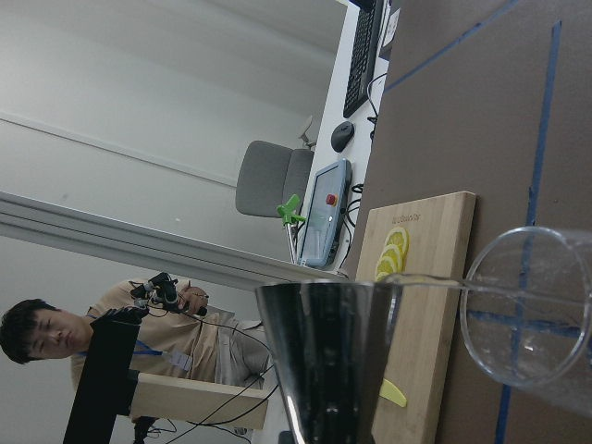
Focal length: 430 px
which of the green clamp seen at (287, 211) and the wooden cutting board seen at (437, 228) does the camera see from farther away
The green clamp
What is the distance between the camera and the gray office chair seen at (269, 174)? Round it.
232 cm
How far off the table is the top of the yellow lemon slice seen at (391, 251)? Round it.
3 cm
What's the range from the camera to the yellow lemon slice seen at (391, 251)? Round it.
60 cm
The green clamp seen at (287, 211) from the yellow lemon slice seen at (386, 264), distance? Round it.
76 cm
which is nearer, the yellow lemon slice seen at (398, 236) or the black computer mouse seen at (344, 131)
The yellow lemon slice
